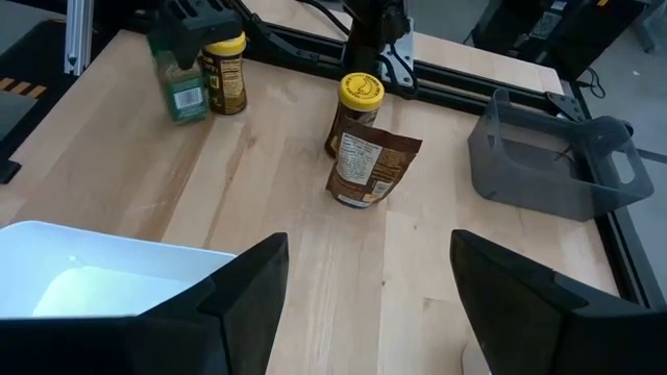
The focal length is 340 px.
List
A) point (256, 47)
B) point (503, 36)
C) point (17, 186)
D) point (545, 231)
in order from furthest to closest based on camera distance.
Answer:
point (503, 36) > point (256, 47) > point (545, 231) > point (17, 186)

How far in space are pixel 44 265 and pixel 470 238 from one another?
35.6cm

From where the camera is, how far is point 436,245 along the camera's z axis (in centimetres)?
40.0

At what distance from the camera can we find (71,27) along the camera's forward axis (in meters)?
0.415

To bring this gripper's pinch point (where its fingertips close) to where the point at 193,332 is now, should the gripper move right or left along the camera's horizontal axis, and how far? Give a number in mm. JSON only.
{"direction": "left", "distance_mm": 33}

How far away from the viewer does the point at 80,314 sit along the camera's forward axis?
29.3cm

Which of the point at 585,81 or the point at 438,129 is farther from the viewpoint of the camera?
the point at 585,81

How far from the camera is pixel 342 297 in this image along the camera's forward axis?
1.138ft

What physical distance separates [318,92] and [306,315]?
0.315 m

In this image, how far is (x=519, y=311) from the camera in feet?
0.235

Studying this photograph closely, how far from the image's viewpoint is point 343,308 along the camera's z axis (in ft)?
1.118

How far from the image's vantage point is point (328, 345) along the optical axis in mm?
320

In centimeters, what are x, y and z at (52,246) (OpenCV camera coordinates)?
(-24.1, 4.9, 28.3)

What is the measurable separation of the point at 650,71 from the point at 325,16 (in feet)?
10.741

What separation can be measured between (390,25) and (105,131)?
36.9 cm

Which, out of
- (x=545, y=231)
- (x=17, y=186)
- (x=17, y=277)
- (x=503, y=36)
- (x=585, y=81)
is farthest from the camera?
(x=585, y=81)

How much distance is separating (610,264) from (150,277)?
21.45 inches

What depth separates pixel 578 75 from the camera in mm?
2284

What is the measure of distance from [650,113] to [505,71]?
254.1 centimetres

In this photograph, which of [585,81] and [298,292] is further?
[585,81]

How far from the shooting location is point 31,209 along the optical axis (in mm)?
332

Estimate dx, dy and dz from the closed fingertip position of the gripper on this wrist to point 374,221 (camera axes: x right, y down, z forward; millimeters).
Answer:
(34, 20, 292)

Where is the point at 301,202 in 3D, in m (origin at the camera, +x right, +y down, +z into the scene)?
(-0.041, 0.016, 0.396)

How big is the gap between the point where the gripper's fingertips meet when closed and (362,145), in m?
0.227

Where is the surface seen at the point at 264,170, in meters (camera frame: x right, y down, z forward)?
(-0.088, -0.022, 0.410)

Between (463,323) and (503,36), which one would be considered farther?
(503,36)

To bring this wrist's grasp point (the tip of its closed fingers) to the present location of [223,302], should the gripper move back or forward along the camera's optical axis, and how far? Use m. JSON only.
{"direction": "back", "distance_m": 0.045}
